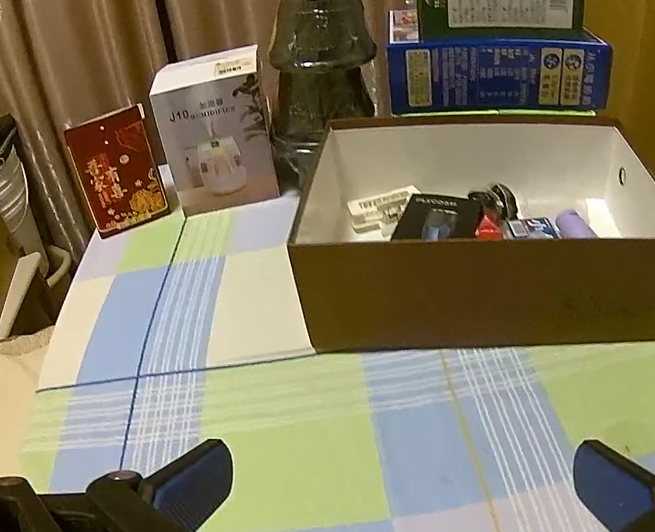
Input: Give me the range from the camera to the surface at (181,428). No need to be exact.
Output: approximately 0.42 m
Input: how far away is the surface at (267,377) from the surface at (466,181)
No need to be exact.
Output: approximately 0.33 m
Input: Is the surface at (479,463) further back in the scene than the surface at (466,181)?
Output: nope
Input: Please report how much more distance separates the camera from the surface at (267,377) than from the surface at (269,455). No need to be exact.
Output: approximately 0.07 m
